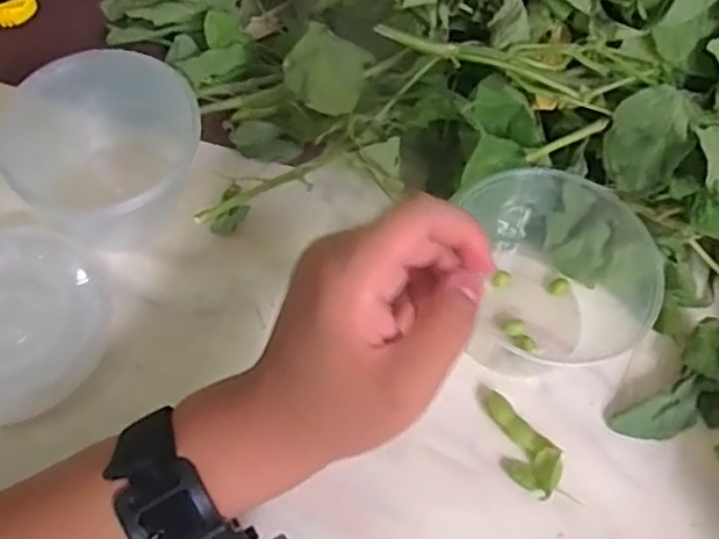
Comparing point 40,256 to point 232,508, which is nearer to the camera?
point 232,508

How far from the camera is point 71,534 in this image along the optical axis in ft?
1.003

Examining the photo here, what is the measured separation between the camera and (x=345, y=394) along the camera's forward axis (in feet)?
0.905

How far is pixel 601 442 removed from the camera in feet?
1.353

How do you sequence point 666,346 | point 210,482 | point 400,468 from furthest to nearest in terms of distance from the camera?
point 666,346, point 400,468, point 210,482

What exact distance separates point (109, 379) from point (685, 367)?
1.059ft

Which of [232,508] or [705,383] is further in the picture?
[705,383]

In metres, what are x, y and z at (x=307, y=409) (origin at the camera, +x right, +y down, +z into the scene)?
(-0.022, 0.053, 0.283)

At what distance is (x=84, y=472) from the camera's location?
31.6 centimetres

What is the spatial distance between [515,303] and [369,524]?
15.5cm

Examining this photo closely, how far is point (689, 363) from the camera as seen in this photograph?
16.63 inches

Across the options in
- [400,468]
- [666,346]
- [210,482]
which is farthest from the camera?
[666,346]

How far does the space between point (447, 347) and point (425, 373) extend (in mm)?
14

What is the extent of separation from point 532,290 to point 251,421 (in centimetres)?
22.1

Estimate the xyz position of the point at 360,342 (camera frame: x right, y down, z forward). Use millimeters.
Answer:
(-1, 26, 273)

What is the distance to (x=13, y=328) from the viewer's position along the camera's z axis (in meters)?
0.398

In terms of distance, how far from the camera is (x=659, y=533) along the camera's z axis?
392mm

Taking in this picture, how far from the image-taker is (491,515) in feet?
1.273

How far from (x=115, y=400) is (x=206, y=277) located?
0.088m

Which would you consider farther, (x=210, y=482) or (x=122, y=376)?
(x=122, y=376)

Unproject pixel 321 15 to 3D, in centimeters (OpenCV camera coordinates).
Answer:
(-3.2, -19.8, 53.7)

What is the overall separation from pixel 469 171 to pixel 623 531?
20.2cm

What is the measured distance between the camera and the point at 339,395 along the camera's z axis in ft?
0.907
